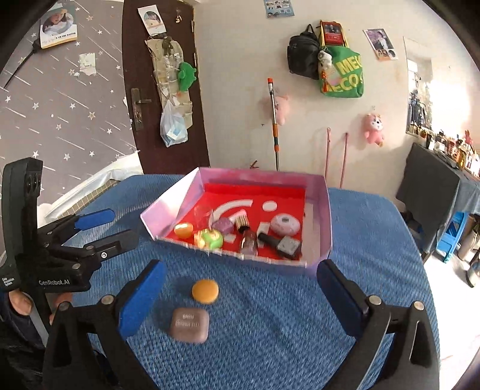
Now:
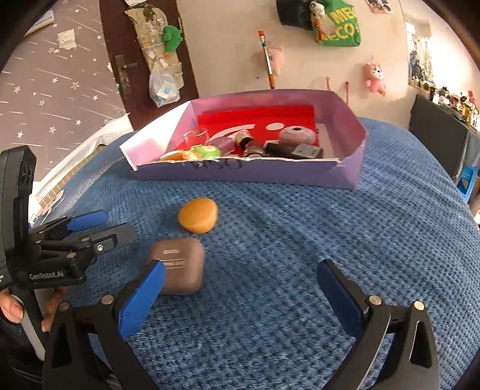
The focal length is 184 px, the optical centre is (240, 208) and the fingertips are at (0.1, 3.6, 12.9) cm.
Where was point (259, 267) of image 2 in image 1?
[243, 331]
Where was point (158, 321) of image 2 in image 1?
[177, 356]
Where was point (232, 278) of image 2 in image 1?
[226, 336]
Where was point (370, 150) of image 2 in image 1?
[346, 234]
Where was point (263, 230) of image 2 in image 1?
[248, 307]
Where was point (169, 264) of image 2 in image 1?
[186, 325]
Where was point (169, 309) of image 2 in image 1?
[185, 350]
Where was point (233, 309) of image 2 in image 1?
[226, 353]
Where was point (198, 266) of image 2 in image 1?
[205, 327]
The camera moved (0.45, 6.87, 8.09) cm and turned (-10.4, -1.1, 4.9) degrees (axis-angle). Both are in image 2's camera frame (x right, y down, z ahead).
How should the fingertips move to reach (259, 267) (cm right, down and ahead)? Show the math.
Match in image 1: (243, 331)
Lens distortion: too large to triangulate
Estimated depth ~ 13.5 cm
Right of the camera ~ 1.4 cm
Down from the camera ~ 4.5 cm
Offset = (right, down, depth) - fingertips = (1.4, 4.5, 13.5) - (0.1, 3.6, 12.9) = (1.3, 0.9, 0.6) cm
Would the fingertips close on that exact spot? yes
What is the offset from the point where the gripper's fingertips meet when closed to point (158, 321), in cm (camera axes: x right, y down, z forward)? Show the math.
Match in image 1: (177, 356)
Lens distortion: significant, but it mostly cancels in the depth
With the camera's turn undone = (177, 356) rotated by (10.4, 1.1, -4.9) degrees = (198, 311)
Parallax in x = 198 - 158 = 40 px
Pixels from centre = 198 - 240 = -42 px
Depth = (focal length * move right - pixels from centre * move ahead) / parallax = (184 * 0.45 - (-42) * 8.09) / 40 = (82.8 - (-339.78)) / 40 = 422.58 / 40 = 10.6 cm
Right of the camera ~ -6.0 cm
Down from the camera ~ 8.2 cm
Offset = (right, down, depth) - fingertips = (-6.0, 8.2, 10.6) - (0.1, 3.6, 12.9) = (-6.1, 4.6, -2.3) cm
Would the fingertips close on that exact spot? no
